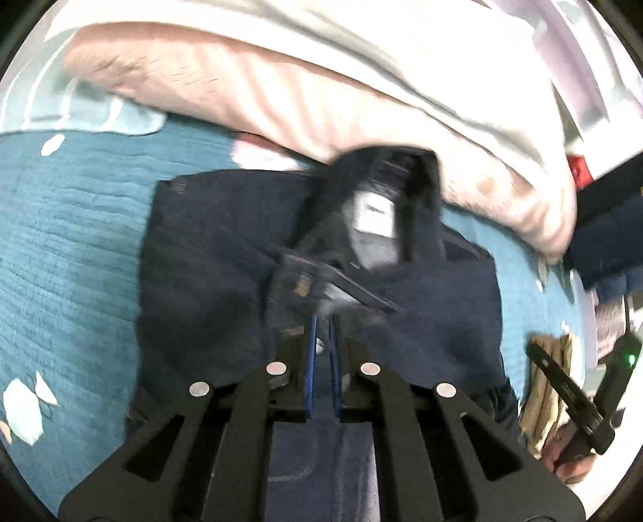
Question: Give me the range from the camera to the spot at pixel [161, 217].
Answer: 181 millimetres.

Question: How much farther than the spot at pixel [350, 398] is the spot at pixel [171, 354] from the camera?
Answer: 85 millimetres.

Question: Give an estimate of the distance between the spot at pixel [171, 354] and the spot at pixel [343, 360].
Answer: 145 millimetres.

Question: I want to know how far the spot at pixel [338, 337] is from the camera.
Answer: 101 millimetres.

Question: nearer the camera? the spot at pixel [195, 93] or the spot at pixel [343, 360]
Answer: The spot at pixel [343, 360].

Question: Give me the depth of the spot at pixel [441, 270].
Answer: 303 millimetres.

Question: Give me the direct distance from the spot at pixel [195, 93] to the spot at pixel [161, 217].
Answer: 130 millimetres.

